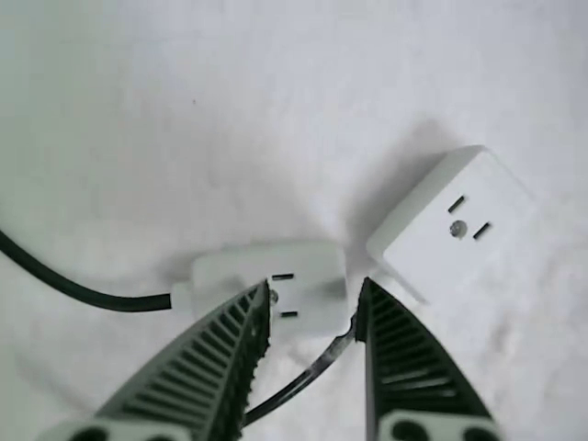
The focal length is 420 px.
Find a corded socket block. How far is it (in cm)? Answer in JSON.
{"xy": [303, 271], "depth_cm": 12.5}
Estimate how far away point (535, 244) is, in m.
0.147
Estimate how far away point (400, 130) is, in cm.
13.9
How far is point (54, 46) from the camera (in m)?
0.130
